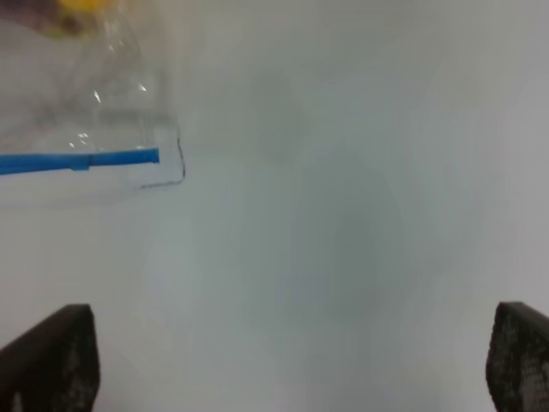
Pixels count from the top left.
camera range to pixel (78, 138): 412 millimetres
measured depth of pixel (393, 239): 352 millimetres
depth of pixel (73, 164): 369 millimetres
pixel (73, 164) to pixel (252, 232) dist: 136 millimetres
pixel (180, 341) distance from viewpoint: 378 millimetres
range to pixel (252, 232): 374 millimetres
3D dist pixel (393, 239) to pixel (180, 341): 169 millimetres
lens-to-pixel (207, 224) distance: 382 millimetres
